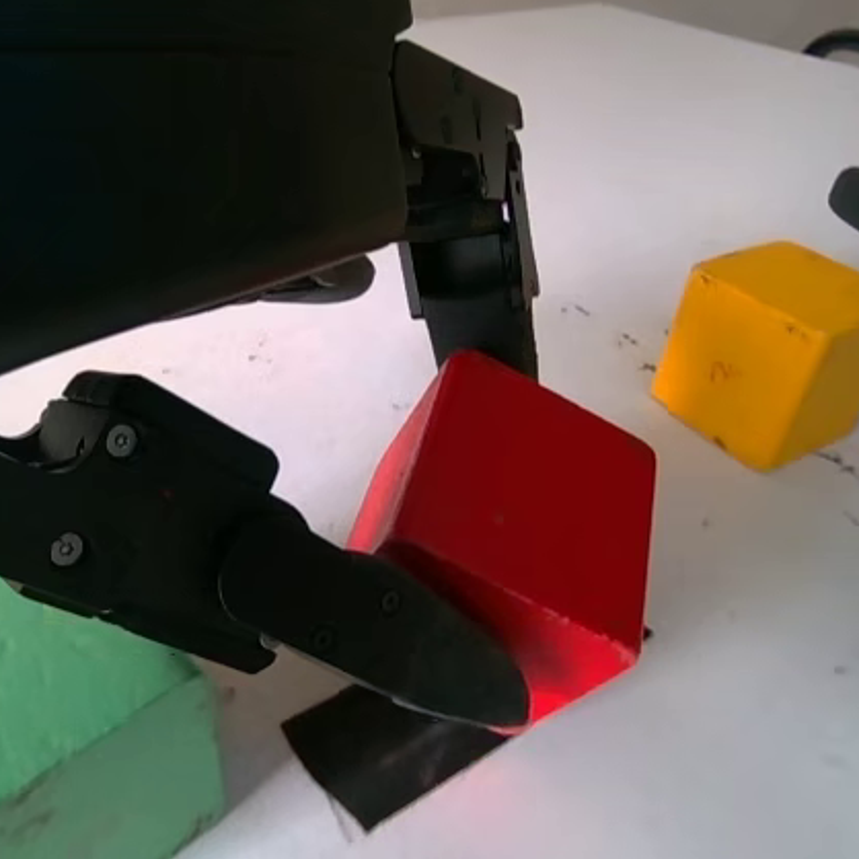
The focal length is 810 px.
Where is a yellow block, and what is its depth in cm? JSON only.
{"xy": [783, 335], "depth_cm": 20.8}
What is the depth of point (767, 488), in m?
0.22
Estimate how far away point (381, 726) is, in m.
0.16
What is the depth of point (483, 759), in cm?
15.8
